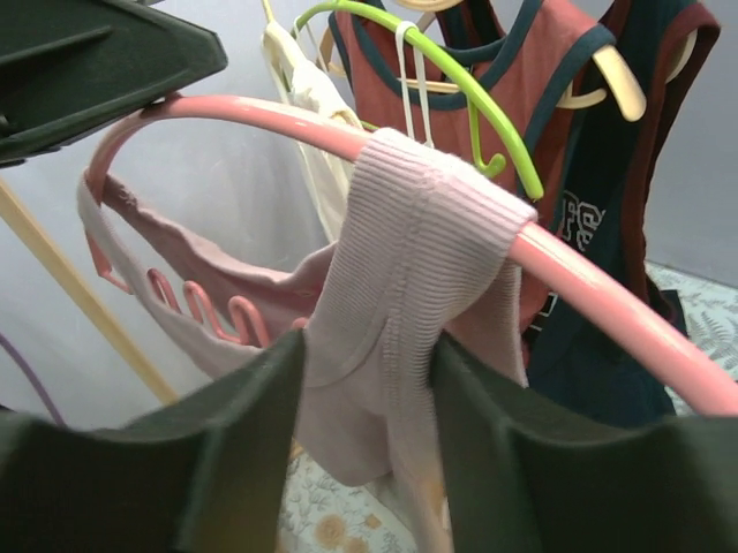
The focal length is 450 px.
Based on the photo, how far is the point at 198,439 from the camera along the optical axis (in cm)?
6.2

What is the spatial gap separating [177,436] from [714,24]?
15.69 inches

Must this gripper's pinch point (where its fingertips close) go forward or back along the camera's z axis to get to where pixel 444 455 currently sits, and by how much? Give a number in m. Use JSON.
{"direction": "back", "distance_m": 0.030}

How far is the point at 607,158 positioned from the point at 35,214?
60.1 centimetres

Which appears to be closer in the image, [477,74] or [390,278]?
[390,278]

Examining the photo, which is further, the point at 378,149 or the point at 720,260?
the point at 720,260

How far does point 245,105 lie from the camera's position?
141mm

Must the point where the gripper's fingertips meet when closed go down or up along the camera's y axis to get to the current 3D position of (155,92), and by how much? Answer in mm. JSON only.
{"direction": "up", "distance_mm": 85}

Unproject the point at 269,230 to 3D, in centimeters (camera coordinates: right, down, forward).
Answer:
(-16.0, -8.1, 72.4)

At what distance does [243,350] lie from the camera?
0.654ft

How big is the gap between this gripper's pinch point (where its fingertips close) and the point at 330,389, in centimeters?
2.9

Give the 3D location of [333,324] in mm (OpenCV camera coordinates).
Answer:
(-11, 13, 143)

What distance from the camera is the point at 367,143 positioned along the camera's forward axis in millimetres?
111

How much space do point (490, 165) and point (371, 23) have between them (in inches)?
10.80

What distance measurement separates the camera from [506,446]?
6.6 centimetres

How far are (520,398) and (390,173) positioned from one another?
57 mm

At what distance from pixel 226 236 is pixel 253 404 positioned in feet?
2.063

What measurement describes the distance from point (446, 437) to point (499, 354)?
0.036m

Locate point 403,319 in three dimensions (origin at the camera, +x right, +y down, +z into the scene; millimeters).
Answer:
(9, 10, 124)

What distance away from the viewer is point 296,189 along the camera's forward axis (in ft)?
2.399

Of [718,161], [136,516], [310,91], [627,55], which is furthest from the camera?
[718,161]

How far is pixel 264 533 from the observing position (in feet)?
0.316

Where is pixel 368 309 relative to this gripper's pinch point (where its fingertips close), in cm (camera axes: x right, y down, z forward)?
(0.1, -1.1, -1.9)

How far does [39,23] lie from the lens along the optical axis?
0.464 ft

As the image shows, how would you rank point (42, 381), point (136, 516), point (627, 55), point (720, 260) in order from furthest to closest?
point (720, 260)
point (42, 381)
point (627, 55)
point (136, 516)

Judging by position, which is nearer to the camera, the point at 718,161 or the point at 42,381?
the point at 42,381

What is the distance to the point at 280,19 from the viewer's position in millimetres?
609
